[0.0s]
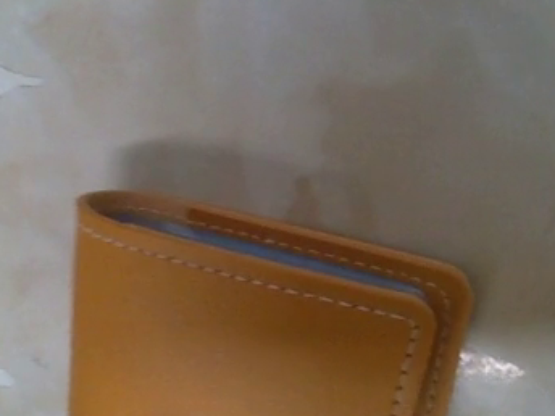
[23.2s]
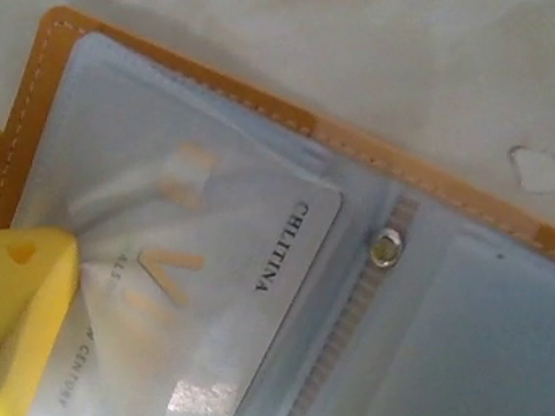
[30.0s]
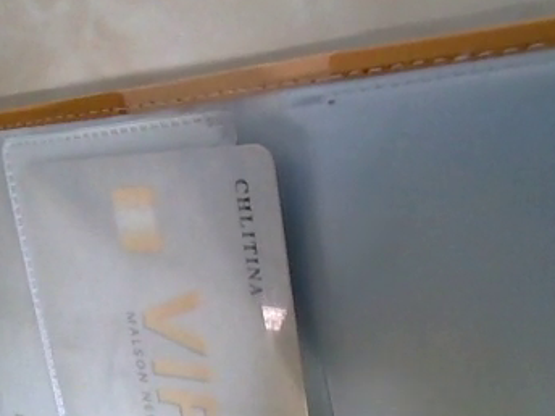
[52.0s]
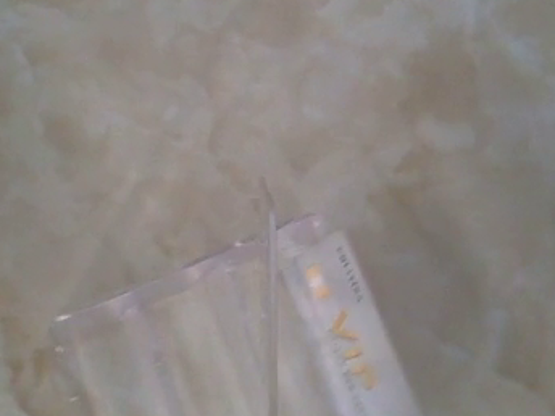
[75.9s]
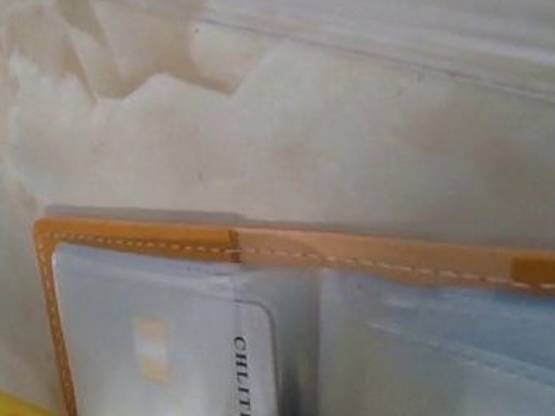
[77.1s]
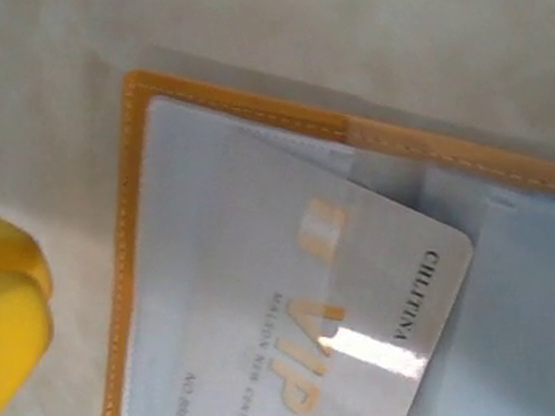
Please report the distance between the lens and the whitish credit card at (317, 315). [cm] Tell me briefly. The depth is 12.4 cm.
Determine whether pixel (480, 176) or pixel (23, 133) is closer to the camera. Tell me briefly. Pixel (480, 176).
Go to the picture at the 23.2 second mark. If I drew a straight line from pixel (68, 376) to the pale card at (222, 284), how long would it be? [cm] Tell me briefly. Looks like 4.5 cm.
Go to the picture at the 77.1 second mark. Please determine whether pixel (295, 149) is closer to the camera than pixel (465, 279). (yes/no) no
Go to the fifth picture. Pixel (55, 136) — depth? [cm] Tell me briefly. Its depth is about 12.8 cm.
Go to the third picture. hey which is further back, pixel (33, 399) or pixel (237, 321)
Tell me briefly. That's pixel (33, 399).
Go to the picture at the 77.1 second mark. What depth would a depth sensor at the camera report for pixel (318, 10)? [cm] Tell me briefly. 12.6 cm from the camera.
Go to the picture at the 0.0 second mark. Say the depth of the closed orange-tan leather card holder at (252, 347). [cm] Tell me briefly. It's 11.1 cm away.
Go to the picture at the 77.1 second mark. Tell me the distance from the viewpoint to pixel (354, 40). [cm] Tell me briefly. Its depth is about 12.2 cm.
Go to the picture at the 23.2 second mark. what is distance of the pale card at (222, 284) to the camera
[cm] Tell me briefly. 11.7 cm.
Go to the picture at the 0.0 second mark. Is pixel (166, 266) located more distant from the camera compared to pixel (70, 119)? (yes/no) no
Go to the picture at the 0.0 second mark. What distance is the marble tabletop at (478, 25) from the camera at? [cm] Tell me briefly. Close to 10.4 cm.
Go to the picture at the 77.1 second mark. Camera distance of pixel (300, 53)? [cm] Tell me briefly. It's about 13.0 cm away.
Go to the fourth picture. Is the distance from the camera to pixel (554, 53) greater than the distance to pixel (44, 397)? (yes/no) yes
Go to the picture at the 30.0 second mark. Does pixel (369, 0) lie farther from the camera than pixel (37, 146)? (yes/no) no
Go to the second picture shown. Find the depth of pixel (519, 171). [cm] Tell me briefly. 10.3 cm or so.
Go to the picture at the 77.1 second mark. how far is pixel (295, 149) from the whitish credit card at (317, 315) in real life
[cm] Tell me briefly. Somewhere around 3.3 cm.
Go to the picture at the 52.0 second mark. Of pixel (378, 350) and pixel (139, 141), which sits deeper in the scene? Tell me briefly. Pixel (139, 141) sits farther back.
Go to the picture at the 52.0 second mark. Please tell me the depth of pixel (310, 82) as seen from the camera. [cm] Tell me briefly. Approximately 29.2 cm.
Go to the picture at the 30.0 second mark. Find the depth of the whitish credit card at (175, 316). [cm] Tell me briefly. About 10.9 cm from the camera.
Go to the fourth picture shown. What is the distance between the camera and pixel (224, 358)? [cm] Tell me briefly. About 26.2 cm from the camera.
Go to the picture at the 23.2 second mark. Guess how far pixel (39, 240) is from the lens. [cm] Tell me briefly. Depth: 11.0 cm.
